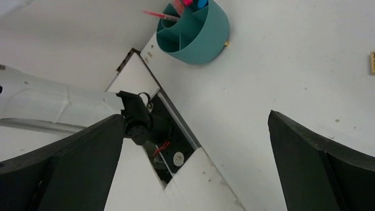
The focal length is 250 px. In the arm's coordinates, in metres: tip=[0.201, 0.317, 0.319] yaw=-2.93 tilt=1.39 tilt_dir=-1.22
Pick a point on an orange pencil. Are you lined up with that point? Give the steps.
Orange pencil: pixel (162, 14)
Spot straight below the gripper: (326, 171)
Error right in the image: about -0.213 m
Error up in the image: about 0.310 m
Image right, in the arm's axes = (cos(yaw), sin(yaw)) = (cos(-2.93), sin(-2.93)) = (-0.978, -0.210)
Image up, in the arm's axes = (-sin(yaw), cos(yaw)) = (0.210, -0.978)
Move = error right * image right + error up * image up = -0.213 * (-0.978, -0.210) + 0.310 * (0.210, -0.978) = (0.273, -0.258) m
Target = tip + move = (0.201, 0.317) + (0.273, -0.258) = (0.474, 0.059) m
Length of the move = sqrt(0.273^2 + (-0.258)^2) = 0.376 m
Lined up (within 0.02 m)? 0.376 >= 0.02, so no
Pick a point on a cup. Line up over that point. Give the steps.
Cup: pixel (204, 36)
Spot straight below the gripper: (326, 171)
Error right in the image: about -0.144 m
Error up in the image: about 0.250 m
Image right, in the arm's axes = (cos(yaw), sin(yaw)) = (cos(-2.93), sin(-2.93)) = (-0.978, -0.210)
Image up, in the arm's axes = (-sin(yaw), cos(yaw)) = (0.210, -0.978)
Move = error right * image right + error up * image up = -0.144 * (-0.978, -0.210) + 0.250 * (0.210, -0.978) = (0.193, -0.214) m
Target = tip + move = (0.201, 0.317) + (0.193, -0.214) = (0.394, 0.103) m
Length of the move = sqrt(0.193^2 + (-0.214)^2) = 0.288 m
Lined up before moving (within 0.02 m)? 0.288 >= 0.02, so no
